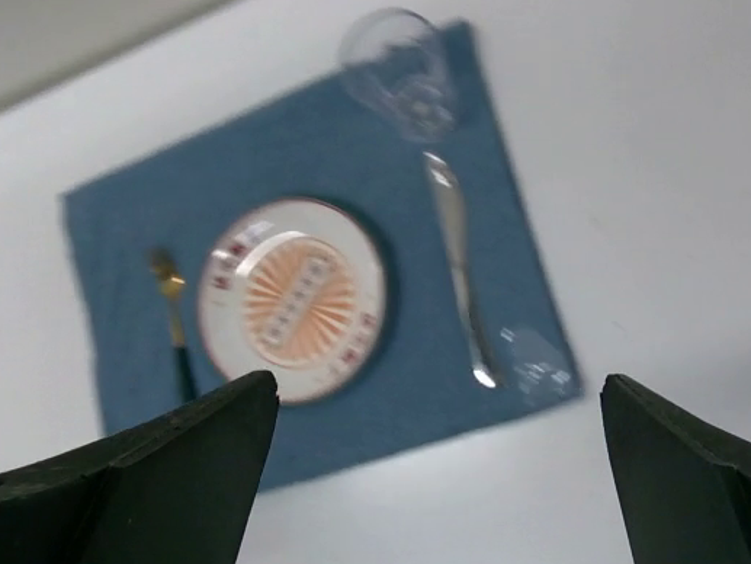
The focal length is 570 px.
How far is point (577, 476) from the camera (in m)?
0.466
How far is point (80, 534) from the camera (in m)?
0.074
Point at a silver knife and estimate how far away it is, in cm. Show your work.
Pixel: (451, 202)
Edges: (439, 157), (490, 387)
Apparent size = sqrt((490 - 439)^2 + (387 - 157)^2) = 236 px
True size ≈ 21.3 cm
Depth = focal length * true size / apparent size = 570 * 21.3 / 236 = 51.4 cm
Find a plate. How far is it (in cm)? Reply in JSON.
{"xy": [292, 295], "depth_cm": 54.2}
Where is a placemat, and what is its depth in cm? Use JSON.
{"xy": [311, 143], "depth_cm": 55.8}
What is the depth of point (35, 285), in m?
0.628
